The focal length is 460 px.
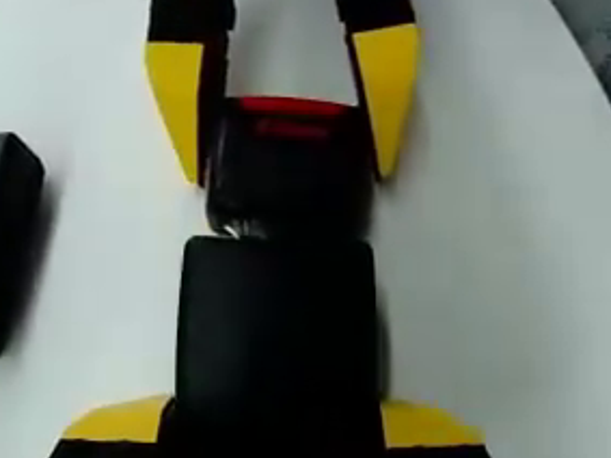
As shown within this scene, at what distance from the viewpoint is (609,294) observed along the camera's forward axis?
0.147m

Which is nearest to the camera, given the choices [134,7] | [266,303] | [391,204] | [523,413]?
[266,303]

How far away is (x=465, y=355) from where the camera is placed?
0.136 meters

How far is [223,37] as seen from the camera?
0.473ft

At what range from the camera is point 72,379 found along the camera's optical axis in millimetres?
124

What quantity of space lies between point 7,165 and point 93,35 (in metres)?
0.093

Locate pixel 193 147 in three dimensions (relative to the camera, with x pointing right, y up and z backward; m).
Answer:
(-0.037, 0.027, -0.146)

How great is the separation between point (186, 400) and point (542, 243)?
0.132 m

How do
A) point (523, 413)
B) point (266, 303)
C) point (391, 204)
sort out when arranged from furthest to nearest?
point (391, 204) > point (523, 413) > point (266, 303)

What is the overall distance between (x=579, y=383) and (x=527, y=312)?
3.4 cm

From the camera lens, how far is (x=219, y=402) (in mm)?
99

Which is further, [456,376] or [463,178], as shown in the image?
[463,178]

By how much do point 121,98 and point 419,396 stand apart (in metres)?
0.156

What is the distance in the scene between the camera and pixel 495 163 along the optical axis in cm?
16.7

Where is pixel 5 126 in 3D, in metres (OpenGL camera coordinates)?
(-0.127, 0.041, -0.161)

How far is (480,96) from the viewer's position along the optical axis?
18.1 centimetres

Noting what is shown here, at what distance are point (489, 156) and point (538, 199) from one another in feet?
0.086

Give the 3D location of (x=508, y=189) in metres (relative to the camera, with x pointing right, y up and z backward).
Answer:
(0.078, 0.014, -0.163)

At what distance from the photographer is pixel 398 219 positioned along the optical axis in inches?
6.08

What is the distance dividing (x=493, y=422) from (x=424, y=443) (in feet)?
0.179

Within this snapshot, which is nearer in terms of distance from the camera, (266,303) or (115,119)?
(266,303)

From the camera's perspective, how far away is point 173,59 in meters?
0.135

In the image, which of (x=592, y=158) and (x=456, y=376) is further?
(x=592, y=158)
